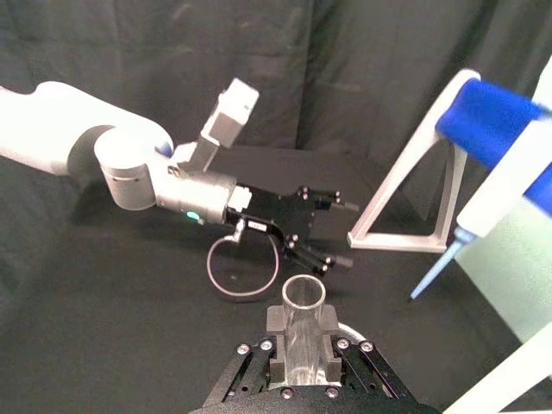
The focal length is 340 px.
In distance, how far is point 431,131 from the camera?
1.433 feet

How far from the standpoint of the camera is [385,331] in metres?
0.417

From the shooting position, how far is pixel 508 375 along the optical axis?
262mm

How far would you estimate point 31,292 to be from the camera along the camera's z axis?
1.259ft

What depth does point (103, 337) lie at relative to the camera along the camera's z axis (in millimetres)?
352

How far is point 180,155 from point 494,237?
2.654ft

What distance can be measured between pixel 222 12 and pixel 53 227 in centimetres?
70.1

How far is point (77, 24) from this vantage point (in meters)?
0.648

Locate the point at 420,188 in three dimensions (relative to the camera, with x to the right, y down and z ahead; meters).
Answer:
(0.382, -0.051, 0.894)

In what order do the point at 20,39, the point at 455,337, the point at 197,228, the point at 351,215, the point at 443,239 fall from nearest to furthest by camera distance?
the point at 455,337 < the point at 197,228 < the point at 443,239 < the point at 351,215 < the point at 20,39

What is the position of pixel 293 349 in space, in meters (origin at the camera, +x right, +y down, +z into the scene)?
(0.008, 0.061, 0.145)

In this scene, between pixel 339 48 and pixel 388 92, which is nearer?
pixel 339 48

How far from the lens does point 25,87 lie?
2.365 feet

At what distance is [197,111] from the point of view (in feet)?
2.464

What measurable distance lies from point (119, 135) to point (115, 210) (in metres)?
0.202

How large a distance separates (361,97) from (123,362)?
2.265ft

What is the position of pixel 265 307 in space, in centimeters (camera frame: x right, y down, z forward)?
(-1.3, 12.2, 41.5)

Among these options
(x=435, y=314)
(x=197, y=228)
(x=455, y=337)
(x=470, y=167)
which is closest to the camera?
(x=455, y=337)

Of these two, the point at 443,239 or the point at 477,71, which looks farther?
the point at 477,71

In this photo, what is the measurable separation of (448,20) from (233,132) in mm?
636

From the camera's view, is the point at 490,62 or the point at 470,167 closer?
the point at 490,62

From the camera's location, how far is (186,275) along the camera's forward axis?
1.439ft

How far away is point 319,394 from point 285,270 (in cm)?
37.3
